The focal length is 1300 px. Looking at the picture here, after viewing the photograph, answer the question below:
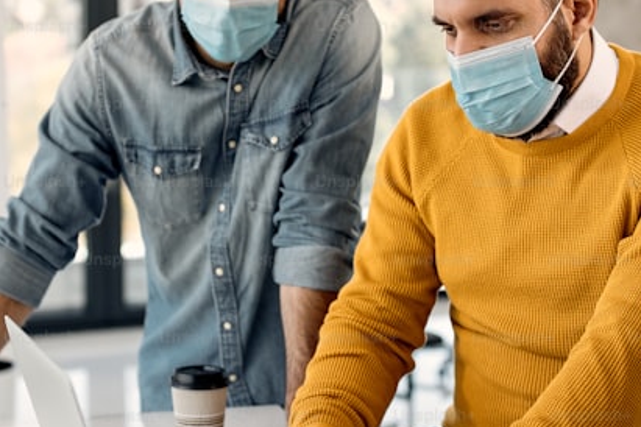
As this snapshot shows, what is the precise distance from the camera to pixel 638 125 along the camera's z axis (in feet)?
5.81

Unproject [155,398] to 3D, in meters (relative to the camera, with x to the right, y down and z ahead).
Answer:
(-0.30, 0.33, 2.34)

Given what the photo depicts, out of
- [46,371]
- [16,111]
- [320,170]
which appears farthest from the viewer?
[16,111]

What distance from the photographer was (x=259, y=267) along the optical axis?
2238mm

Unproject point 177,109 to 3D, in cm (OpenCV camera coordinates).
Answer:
(-25, -18, 224)

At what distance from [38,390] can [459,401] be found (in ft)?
2.22

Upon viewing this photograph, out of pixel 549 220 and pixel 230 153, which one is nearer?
pixel 549 220

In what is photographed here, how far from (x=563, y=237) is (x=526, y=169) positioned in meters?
0.11

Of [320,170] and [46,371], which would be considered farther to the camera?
[320,170]

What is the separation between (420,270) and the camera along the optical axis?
1947 millimetres

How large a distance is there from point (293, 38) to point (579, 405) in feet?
3.06

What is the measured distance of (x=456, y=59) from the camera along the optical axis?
1772 mm

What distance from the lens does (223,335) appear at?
2258 mm

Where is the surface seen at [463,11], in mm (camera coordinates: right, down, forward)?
(195, -274, 1766)

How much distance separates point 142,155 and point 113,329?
5149mm

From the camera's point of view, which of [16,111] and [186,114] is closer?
[186,114]

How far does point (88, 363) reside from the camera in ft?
21.4

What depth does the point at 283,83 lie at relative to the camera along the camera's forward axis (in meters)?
2.22

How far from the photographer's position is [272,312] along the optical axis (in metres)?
2.29

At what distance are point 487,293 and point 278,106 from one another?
583 mm

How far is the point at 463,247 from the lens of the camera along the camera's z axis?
72.8 inches

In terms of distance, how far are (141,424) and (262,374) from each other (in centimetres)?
29

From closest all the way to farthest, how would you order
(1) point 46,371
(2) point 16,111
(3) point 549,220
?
1. (1) point 46,371
2. (3) point 549,220
3. (2) point 16,111
